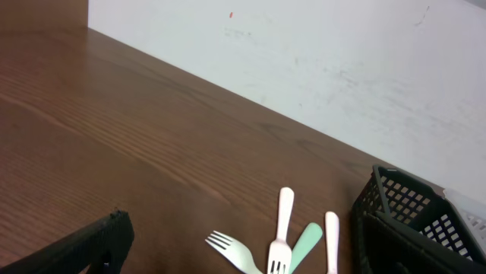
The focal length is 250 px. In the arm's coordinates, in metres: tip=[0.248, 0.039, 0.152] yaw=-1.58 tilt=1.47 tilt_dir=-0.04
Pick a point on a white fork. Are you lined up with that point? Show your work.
White fork: at (281, 251)
Going straight down, the gripper lands: below the image
Offset right in the image ≈ 0.113 m
Offset up in the image ≈ 0.118 m
Image right, in the arm's axes = (cos(yaw), sin(yaw)) = (cos(-1.58), sin(-1.58)) = (-0.009, -1.000)
Image up, in the arm's axes = (-sin(yaw), cos(yaw)) = (1.000, -0.009)
Move = offset right × image right + offset up × image up = 0.113 × (-0.009, -1.000) + 0.118 × (1.000, -0.009) = (0.117, -0.114) m
Target = tip + move = (0.248, 0.039) + (0.117, -0.114) = (0.365, -0.075) m
Length of the move = √(0.117² + (-0.114)²) = 0.163 m
Lined up (within 0.02 m)? 0.163 ≥ 0.02, so no
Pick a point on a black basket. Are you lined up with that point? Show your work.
Black basket: at (396, 195)
Going straight down, the gripper lands: below the image
Offset right in the image ≈ 0.288 m
Offset up in the image ≈ 0.212 m
Image right, in the arm's axes = (cos(yaw), sin(yaw)) = (cos(-1.58), sin(-1.58)) = (-0.009, -1.000)
Image up, in the arm's axes = (-sin(yaw), cos(yaw)) = (1.000, -0.009)
Move = offset right × image right + offset up × image up = 0.288 × (-0.009, -1.000) + 0.212 × (1.000, -0.009) = (0.209, -0.290) m
Target = tip + move = (0.248, 0.039) + (0.209, -0.290) = (0.457, -0.251) m
Length of the move = √(0.209² + (-0.290)²) = 0.357 m
Lined up (within 0.02 m)? 0.357 ≥ 0.02, so no
